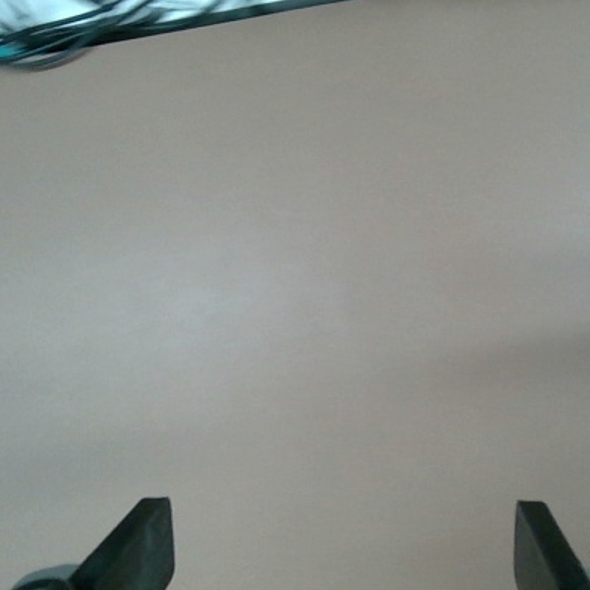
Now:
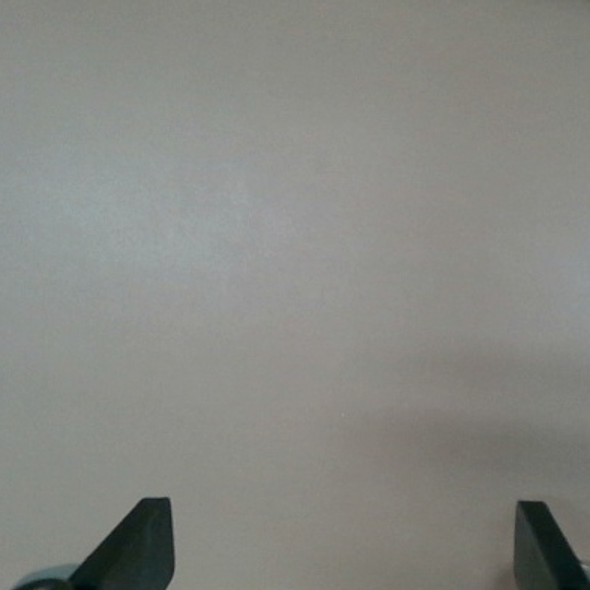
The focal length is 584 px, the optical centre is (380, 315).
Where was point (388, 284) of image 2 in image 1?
[259, 410]
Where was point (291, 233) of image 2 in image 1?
[134, 384]
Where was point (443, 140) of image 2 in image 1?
[271, 224]
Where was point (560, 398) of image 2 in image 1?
[505, 484]
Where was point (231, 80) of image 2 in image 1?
[15, 234]
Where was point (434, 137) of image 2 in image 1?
[260, 224]
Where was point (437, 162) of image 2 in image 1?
[272, 253]
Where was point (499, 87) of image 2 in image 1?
[317, 141]
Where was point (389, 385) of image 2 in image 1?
[297, 524]
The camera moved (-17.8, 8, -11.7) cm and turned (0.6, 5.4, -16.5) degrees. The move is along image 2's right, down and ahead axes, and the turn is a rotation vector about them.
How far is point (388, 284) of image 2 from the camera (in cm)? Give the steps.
Same point in image 1: (259, 410)
Lens distortion: small
Without the rotation = (259, 410) rotated by (-0.6, -5.4, 16.5) degrees = (177, 371)
Parallax in x = 177 - 388 = -211 px
Pixels from centre = 177 - 380 = -203 px
Depth = (focal length · move right - pixels from centre · move ahead) / parallax = (584 · (-17.8) - (-203) · (-11.7)) / (-211) = (-10395.2 - 2375.1) / (-211) = -12770.3 / (-211) = 60.5 cm
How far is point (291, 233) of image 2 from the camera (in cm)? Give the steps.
Same point in image 1: (134, 384)
Lens distortion: small
Without the rotation = (134, 384) rotated by (-0.6, -5.4, 16.5) degrees = (56, 309)
Parallax in x = 56 - 291 = -235 px
Pixels from centre = 56 - 380 = -324 px
Depth = (focal length · move right - pixels from centre · move ahead) / parallax = (584 · (-17.8) - (-324) · (-11.7)) / (-235) = (-10395.2 - 3790.8) / (-235) = -14186 / (-235) = 60.4 cm
